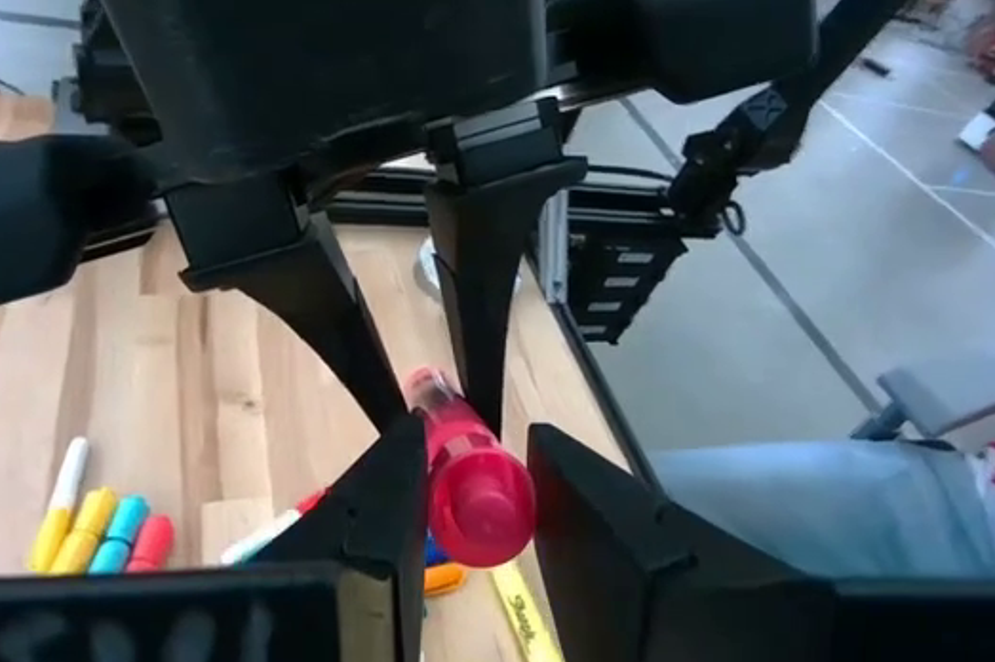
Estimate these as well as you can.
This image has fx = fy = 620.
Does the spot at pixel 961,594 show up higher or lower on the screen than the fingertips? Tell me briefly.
The spot at pixel 961,594 is lower in the photo.
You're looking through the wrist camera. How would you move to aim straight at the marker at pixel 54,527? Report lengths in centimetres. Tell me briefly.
I'd say 22.1 centimeters to the left and 16.0 centimeters down.
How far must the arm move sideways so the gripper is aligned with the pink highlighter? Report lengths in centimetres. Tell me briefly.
Approximately 0.2 centimeters to the left.
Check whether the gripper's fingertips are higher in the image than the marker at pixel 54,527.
Yes.
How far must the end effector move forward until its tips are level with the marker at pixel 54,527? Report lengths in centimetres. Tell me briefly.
It's 18.9 centimeters.
